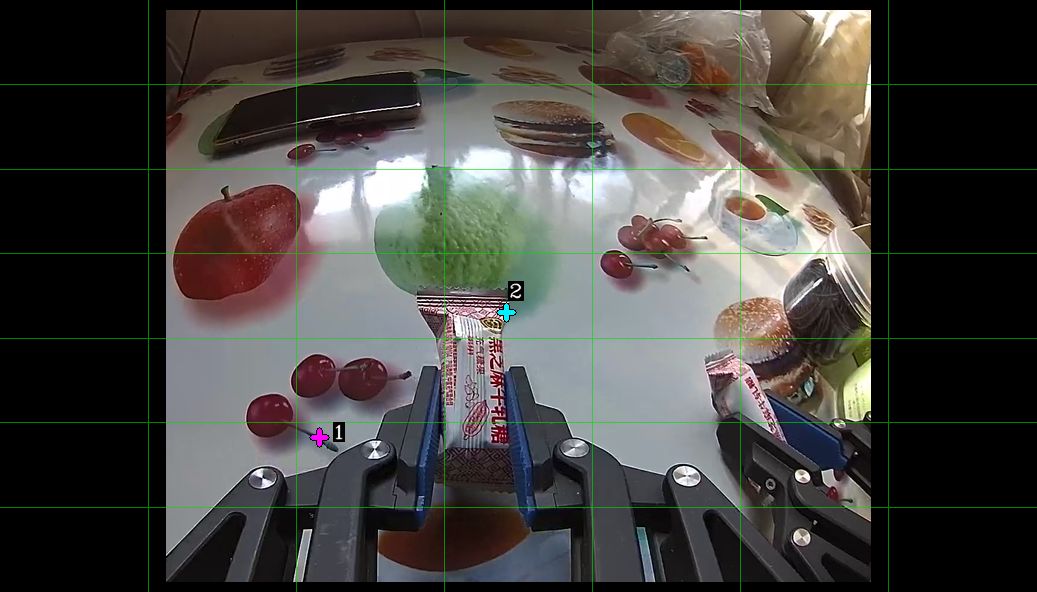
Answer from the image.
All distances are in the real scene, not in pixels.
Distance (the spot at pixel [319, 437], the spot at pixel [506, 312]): 8.4 centimetres
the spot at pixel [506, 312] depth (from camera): 13.2 centimetres
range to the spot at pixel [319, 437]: 11.5 centimetres
